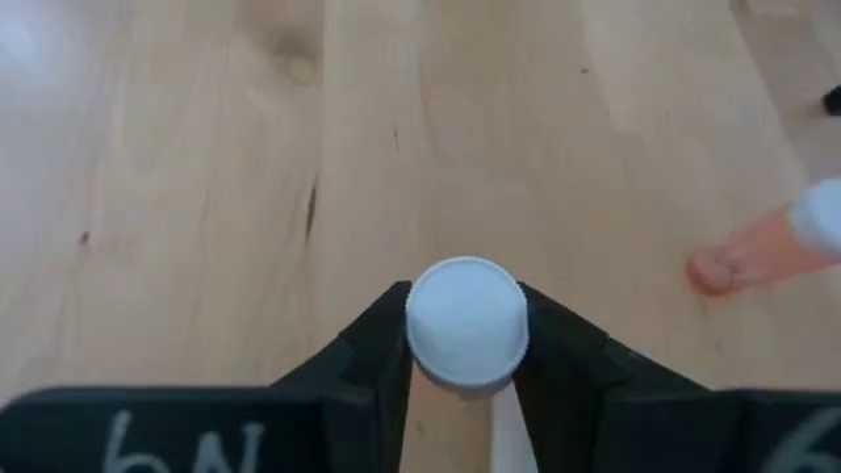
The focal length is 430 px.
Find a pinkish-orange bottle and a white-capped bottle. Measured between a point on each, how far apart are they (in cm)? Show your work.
Pinkish-orange bottle: at (756, 254), depth ≈ 15.2 cm
White-capped bottle: at (467, 322), depth ≈ 9.1 cm
Offset across the image ≈ 11.1 cm
Depth offset = 15.2 - 9.1 = 6.1 cm
Straight-line distance = sqrt(offset across the image^2 + depth offset^2) = sqrt(11.1^2 + 6.1^2) = 12.7 cm
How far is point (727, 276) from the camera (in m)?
0.169
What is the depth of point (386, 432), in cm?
7.6
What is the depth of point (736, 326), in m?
0.176
